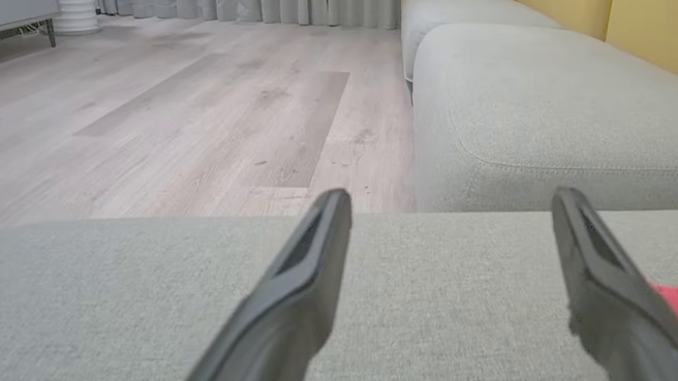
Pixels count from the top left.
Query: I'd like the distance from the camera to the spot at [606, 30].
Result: 1.484 m
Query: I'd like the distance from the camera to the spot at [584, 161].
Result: 0.578 m
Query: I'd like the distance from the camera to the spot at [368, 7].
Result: 3.523 m
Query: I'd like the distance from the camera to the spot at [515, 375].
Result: 0.235 m
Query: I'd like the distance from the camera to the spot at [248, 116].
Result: 1.797 m
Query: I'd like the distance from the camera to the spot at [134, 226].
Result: 0.434 m
